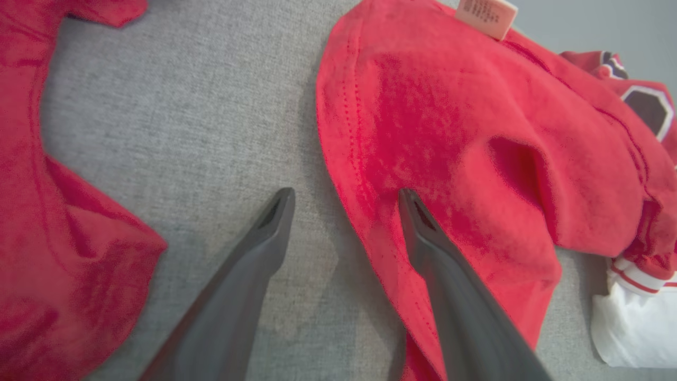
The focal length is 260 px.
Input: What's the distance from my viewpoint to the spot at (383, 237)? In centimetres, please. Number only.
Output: 11.1
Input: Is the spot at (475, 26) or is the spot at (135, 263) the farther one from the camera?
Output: spot at (475, 26)
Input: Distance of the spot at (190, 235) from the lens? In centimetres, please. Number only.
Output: 9.0
